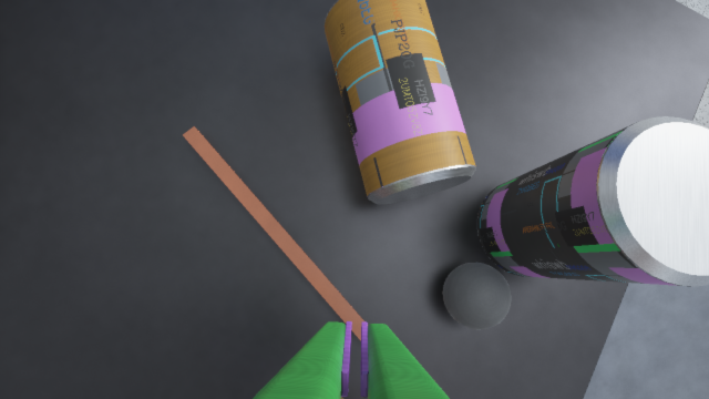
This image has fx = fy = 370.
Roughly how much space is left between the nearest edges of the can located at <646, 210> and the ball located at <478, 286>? 0.3 inches.
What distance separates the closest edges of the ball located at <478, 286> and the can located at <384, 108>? 1.9 inches.
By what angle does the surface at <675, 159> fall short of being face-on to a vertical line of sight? 0°.
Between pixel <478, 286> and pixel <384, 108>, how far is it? 4.4 inches.
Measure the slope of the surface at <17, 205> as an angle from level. 0°.
